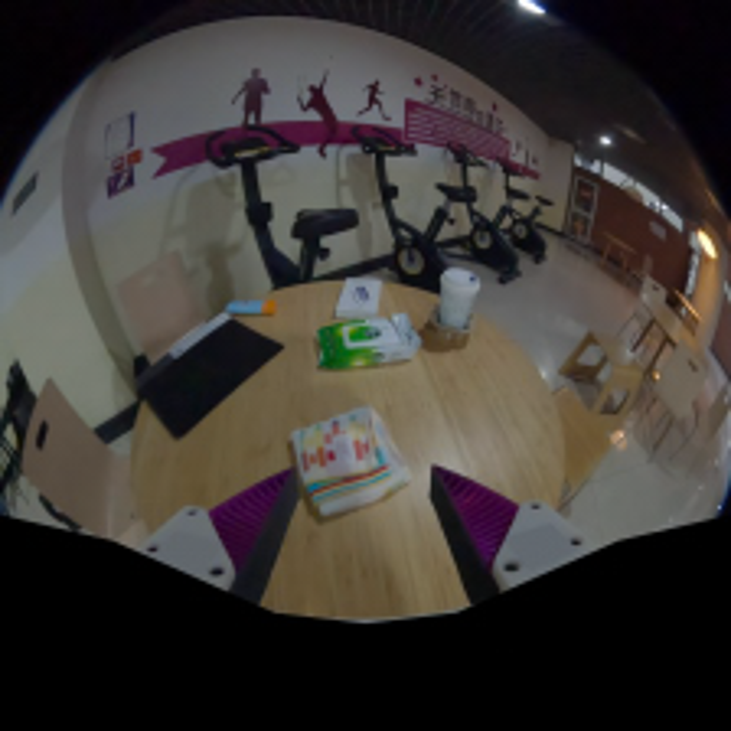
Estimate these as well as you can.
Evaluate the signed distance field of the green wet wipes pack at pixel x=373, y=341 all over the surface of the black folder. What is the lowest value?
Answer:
86 millimetres
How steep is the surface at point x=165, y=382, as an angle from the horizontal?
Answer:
4°
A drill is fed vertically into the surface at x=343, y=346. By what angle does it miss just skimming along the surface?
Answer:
76°
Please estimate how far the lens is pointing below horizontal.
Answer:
43°
